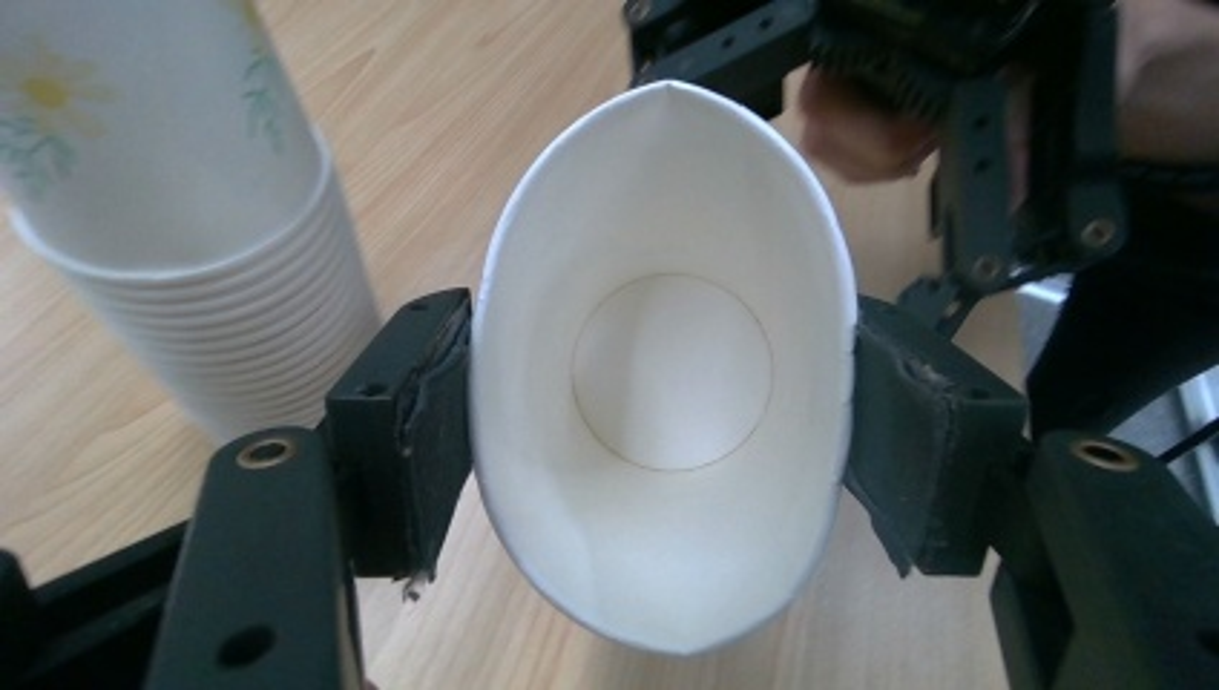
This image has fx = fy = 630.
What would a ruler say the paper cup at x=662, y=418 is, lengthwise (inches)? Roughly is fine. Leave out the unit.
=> 3
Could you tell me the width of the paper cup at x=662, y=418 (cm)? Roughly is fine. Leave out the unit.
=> 6
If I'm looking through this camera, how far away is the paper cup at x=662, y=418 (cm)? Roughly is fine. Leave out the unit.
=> 14
